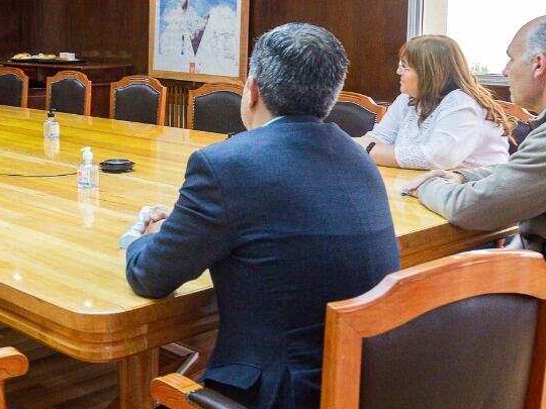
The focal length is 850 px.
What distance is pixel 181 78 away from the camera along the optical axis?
6401mm

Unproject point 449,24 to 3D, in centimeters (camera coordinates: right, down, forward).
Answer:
(104, -108, 520)

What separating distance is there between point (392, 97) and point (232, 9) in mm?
1421

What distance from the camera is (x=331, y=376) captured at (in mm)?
1137

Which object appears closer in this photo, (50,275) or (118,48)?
(50,275)

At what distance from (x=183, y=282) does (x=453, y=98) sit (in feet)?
5.64

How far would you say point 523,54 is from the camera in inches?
92.2

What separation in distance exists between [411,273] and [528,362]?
1.10ft

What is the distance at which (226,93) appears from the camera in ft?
13.7

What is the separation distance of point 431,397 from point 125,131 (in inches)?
114

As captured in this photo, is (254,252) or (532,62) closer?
(254,252)

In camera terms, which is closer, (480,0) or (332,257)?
(332,257)

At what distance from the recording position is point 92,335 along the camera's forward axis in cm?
149

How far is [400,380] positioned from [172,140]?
2.58m

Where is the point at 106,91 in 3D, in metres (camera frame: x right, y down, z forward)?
(-1.33, -0.91, 6.64)

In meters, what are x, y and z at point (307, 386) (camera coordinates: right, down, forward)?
(0.05, 0.30, 1.43)

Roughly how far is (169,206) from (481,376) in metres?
1.25

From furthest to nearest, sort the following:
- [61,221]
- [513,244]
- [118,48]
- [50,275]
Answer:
[118,48] → [513,244] → [61,221] → [50,275]

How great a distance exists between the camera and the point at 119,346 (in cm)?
152

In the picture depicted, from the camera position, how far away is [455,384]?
1246 mm

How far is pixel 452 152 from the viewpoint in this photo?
2.92 metres

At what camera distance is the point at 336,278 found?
4.74 ft

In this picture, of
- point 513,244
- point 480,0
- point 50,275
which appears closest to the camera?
point 50,275
